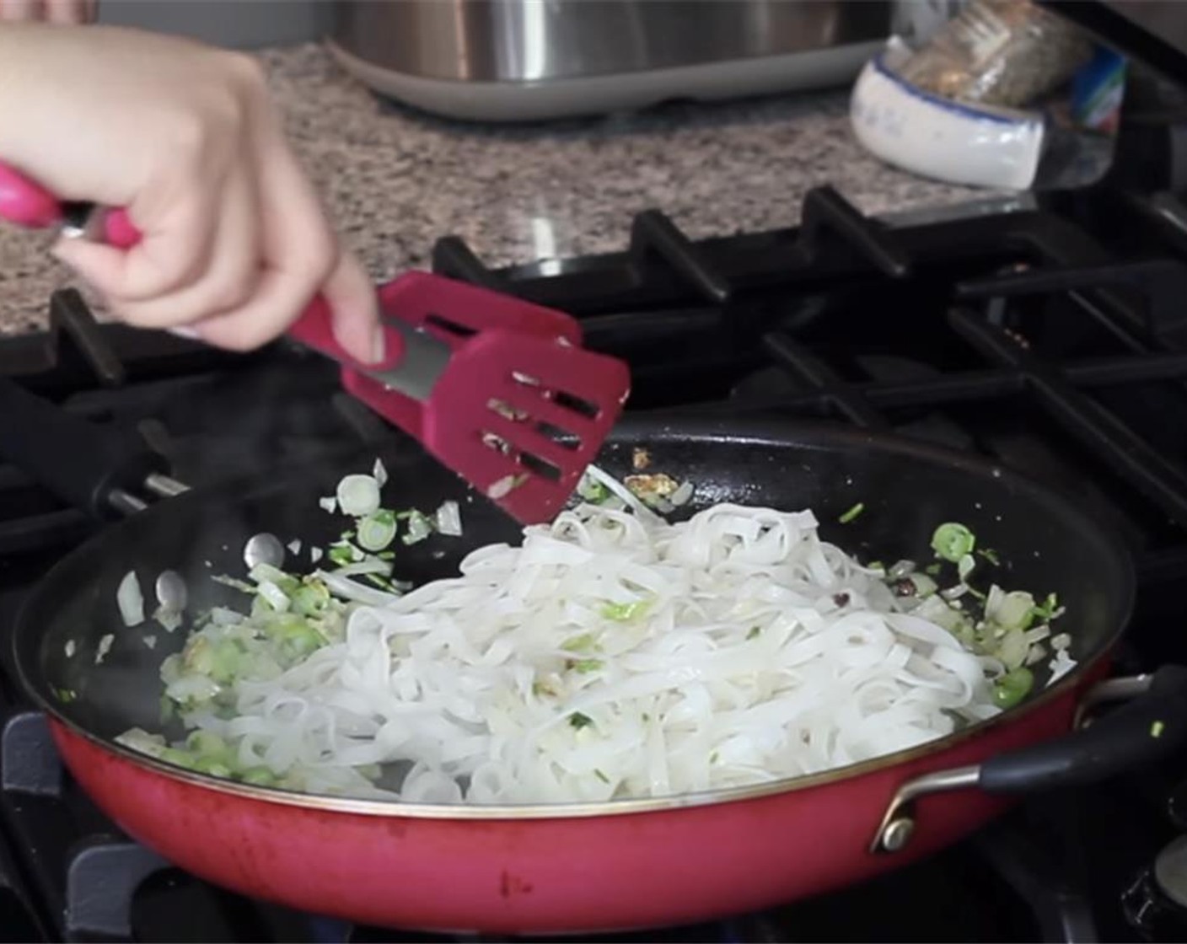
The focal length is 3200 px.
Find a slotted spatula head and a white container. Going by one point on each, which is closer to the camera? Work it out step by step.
Slotted spatula head: pixel (512, 415), depth ≈ 90.5 cm
White container: pixel (942, 130), depth ≈ 126.0 cm
Comparison: 90.5 < 126.0
Answer: slotted spatula head
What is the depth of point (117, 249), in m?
0.78
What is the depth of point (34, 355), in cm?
110.9
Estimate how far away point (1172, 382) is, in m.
1.09
